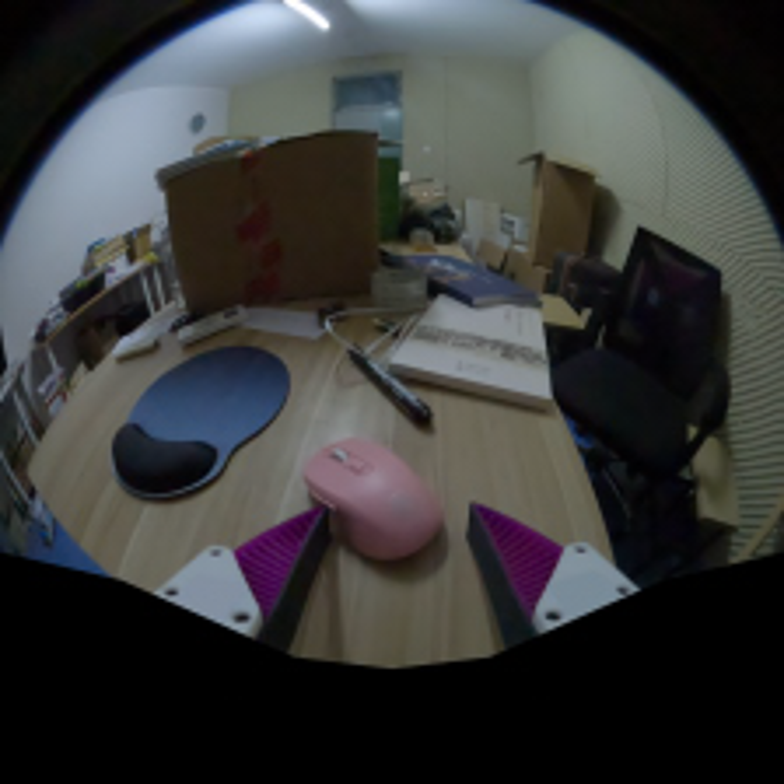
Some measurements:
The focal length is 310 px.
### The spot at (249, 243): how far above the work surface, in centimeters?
It's 12.4 cm up.

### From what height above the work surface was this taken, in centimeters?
The camera is at 19.4 cm.

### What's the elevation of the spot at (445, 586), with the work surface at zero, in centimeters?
Its height is 0.0 cm.

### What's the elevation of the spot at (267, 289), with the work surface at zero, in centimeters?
It's 2.9 cm up.

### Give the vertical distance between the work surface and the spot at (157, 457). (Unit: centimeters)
Its height is 2.4 cm.

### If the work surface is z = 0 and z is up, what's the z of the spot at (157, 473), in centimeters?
Its height is 1.9 cm.

